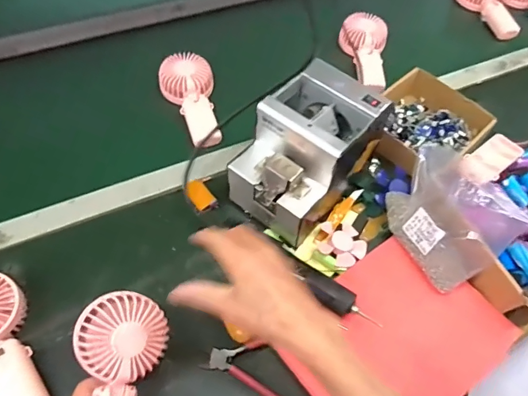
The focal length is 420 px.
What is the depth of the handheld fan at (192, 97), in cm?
69.5
